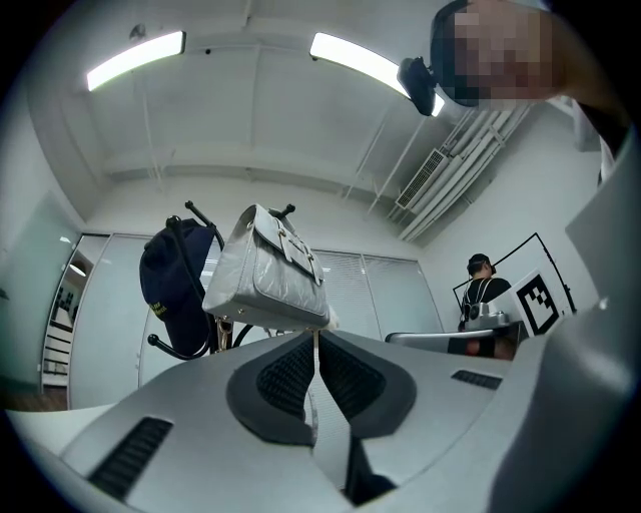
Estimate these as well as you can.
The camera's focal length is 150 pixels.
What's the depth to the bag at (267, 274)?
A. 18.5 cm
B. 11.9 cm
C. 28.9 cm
A
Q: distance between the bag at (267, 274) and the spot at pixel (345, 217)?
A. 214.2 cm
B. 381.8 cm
A
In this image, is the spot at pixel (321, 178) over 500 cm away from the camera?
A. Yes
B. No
B
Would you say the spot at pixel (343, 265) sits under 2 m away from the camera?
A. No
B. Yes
B
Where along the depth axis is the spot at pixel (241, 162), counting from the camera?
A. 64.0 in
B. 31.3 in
A
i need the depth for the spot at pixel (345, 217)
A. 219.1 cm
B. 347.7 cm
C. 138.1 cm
A
